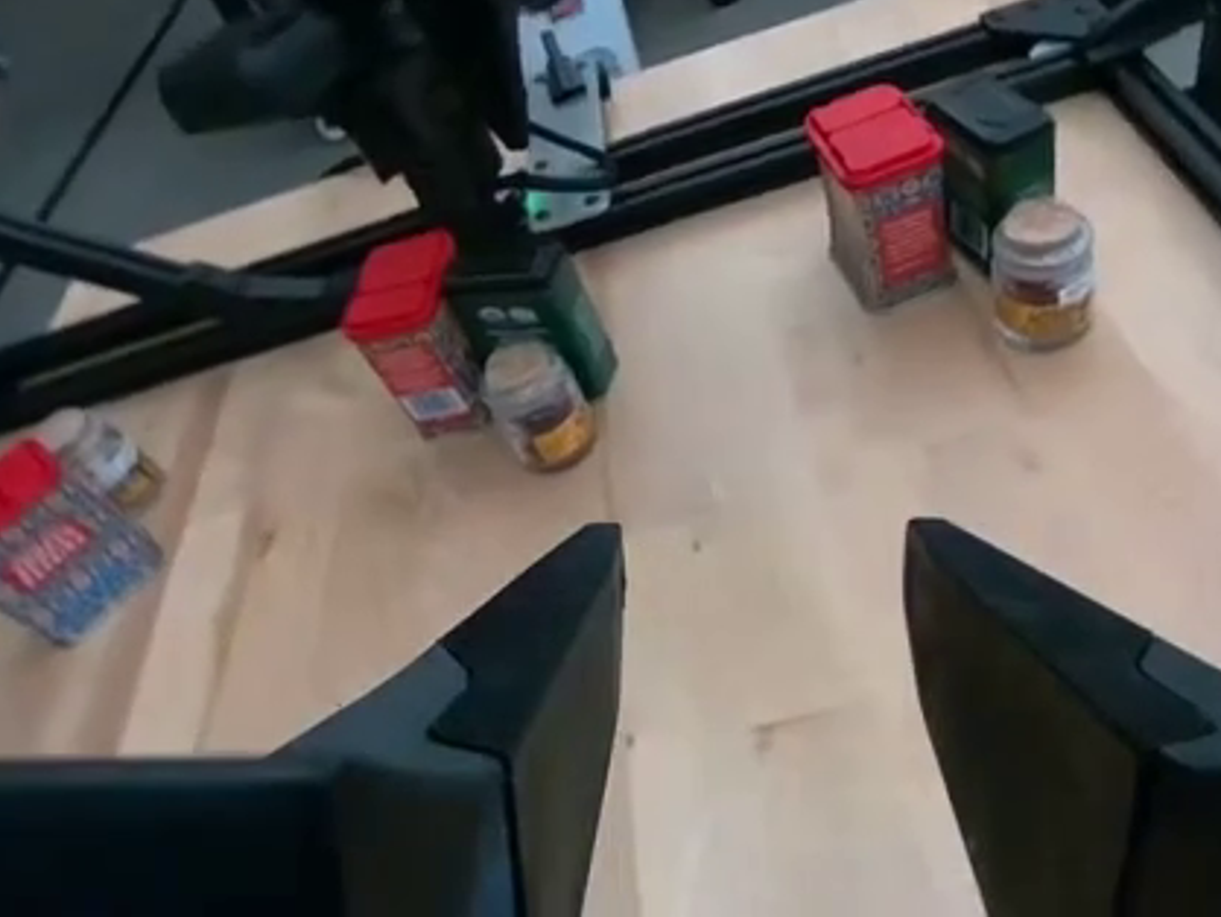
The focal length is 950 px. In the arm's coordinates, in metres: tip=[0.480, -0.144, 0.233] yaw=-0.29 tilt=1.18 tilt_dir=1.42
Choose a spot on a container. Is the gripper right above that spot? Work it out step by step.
Container: pixel (874, 138)
Going straight down, the gripper lands: below the image
Error right in the image ≈ 0.036 m
Error up in the image ≈ 0.311 m
Image right, in the arm's axes = (cos(yaw), sin(yaw)) = (cos(-0.29), sin(-0.29)) = (0.958, -0.286)
Image up, in the arm's axes = (-sin(yaw), cos(yaw)) = (0.286, 0.958)
Move = error right * image right + error up * image up = 0.036 * (0.958, -0.286) + 0.311 * (0.286, 0.958) = (0.123, 0.288) m
New position = tip + move = (0.480, -0.144) + (0.123, 0.288) = (0.603, 0.144) m
Length of the move = sqrt(0.123^2 + 0.288^2) = 0.313 m
Lined up (within 0.02 m)? 0.313 >= 0.02, so no
